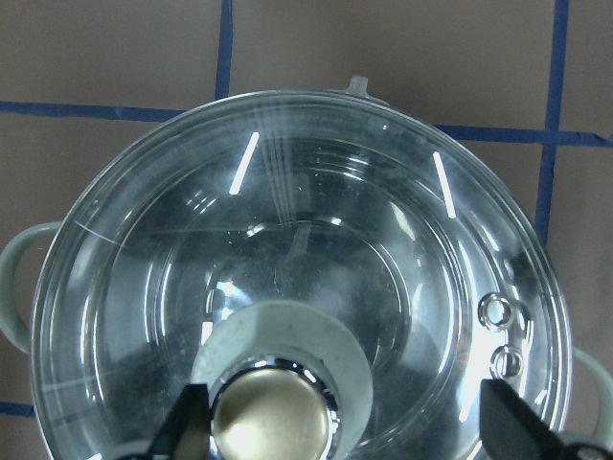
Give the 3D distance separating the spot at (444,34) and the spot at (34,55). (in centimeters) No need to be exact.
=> The distance is about 31 cm.
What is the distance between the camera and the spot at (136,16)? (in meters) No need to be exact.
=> Estimated at 0.33 m.
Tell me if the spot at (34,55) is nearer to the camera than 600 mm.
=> yes
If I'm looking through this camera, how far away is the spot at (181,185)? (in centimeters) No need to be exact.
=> 21 cm, roughly.
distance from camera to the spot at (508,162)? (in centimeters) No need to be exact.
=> Estimated at 32 cm.
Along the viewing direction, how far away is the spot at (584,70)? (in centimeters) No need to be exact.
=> Looks like 32 cm.
